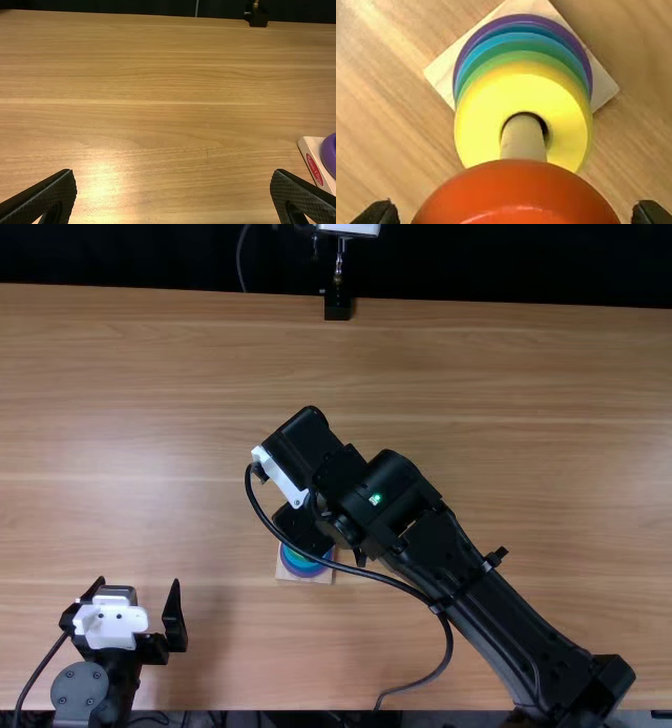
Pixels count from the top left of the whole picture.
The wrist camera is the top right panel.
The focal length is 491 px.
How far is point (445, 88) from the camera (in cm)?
28.5
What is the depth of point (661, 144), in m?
0.311
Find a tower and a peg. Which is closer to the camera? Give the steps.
Tower: at (522, 54), depth ≈ 18.6 cm
Peg: at (522, 138), depth ≈ 14.8 cm
Comparison: 14.8 < 18.6
Answer: peg
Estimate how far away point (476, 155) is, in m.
0.171
